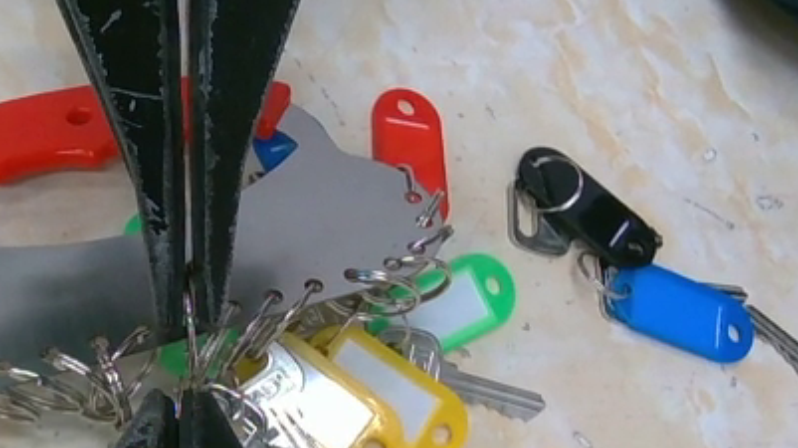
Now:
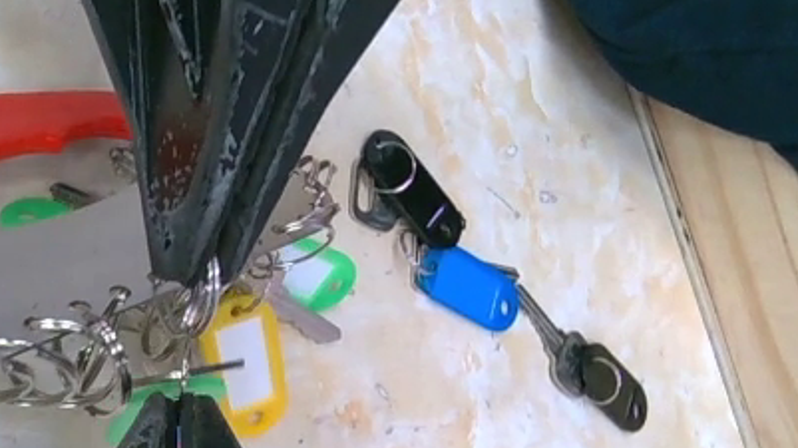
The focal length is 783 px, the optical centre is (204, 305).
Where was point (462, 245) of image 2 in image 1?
[661, 264]
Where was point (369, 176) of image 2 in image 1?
[528, 197]
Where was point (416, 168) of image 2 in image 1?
[584, 182]
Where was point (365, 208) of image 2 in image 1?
[528, 231]
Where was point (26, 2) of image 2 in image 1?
hidden
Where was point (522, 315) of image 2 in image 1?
[761, 342]
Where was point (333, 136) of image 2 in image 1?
[479, 160]
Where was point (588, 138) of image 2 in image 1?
out of view
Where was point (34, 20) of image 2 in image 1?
hidden
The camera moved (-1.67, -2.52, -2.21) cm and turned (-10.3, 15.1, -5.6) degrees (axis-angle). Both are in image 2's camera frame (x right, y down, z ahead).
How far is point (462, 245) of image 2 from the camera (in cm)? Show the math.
In image 1: (661, 264)
Lens distortion: small
With the camera's turn undone = (661, 264) rotated by (10.3, -15.1, 5.6) degrees = (430, 164)
Disparity in y = 164 - 245 = -81 px
Pixels from centre = 164 - 305 = -141 px
Depth = (focal length × move down - pixels from centre × move ahead) / disparity = (783 × (-2.52) - (-141) × (-2.21)) / (-81) = (-1973.16 - 311.61) / (-81) = -2284.77 / (-81) = 28.2 cm
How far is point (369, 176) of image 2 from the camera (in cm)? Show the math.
In image 1: (528, 197)
Lens distortion: small
With the camera's turn undone = (528, 197) rotated by (10.3, -15.1, 5.6) degrees = (328, 83)
Disparity in y = 83 - 176 = -93 px
Pixels from centre = 83 - 305 = -222 px
Depth = (focal length × move down - pixels from centre × move ahead) / disparity = (783 × (-2.52) - (-222) × (-2.21)) / (-93) = (-1973.16 - 490.62) / (-93) = -2463.78 / (-93) = 26.5 cm
